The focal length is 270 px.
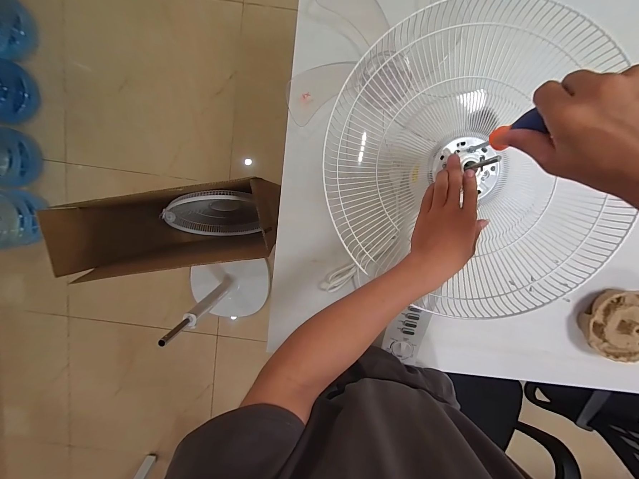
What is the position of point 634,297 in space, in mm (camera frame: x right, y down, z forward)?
(685, 127, 587)

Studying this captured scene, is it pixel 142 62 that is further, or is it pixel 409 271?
pixel 142 62

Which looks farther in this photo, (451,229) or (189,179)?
(189,179)

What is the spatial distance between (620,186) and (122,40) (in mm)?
1729

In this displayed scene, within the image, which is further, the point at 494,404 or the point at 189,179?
the point at 189,179

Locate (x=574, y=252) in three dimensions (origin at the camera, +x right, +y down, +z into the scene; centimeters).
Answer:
(38.8, 1.9, 40.9)

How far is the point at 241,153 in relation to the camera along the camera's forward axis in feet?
4.270

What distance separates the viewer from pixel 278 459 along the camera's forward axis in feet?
0.784

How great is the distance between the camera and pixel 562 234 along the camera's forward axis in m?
0.418

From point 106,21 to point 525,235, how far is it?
1.745 m

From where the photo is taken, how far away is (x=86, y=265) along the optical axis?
830 mm

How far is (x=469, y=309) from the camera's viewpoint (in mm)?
412

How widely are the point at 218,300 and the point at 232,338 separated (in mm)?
320

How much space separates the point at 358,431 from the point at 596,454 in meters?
2.318

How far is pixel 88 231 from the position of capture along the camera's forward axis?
0.850 meters

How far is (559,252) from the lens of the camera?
41.8 centimetres

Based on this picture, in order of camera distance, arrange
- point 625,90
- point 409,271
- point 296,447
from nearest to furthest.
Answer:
point 625,90 < point 296,447 < point 409,271

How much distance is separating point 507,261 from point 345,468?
38.0 cm

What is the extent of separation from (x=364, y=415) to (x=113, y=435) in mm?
1815

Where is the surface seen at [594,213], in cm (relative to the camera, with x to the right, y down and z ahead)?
(41.1, -3.8, 40.3)

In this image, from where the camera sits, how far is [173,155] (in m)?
1.290

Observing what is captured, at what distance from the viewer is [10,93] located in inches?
42.34

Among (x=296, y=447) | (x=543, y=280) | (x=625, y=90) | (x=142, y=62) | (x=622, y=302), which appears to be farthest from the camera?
(x=142, y=62)
